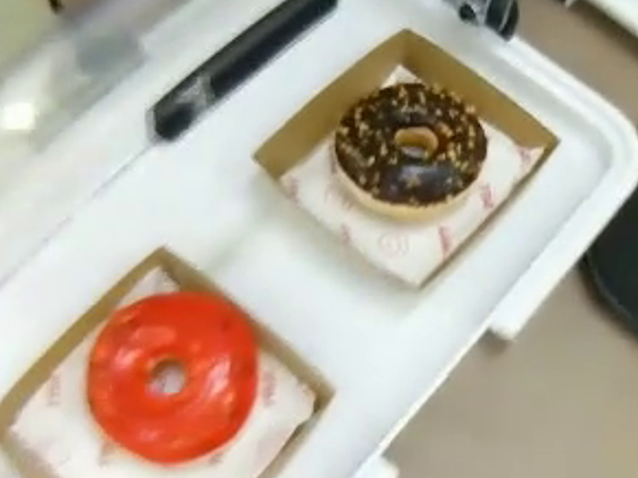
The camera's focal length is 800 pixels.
1. distance camera the crumb-topped donut near (413, 143)
In m, please. No need to be exact. Just the number.
0.48
2. is the crumb-topped donut near (413, 143) thinner than 0.05 m across
Answer yes or no.
No
3. Compute the depth of the red-glazed donut near (174, 358) in camera coordinates. In m, please. No need to be exact. Just the number.
0.40
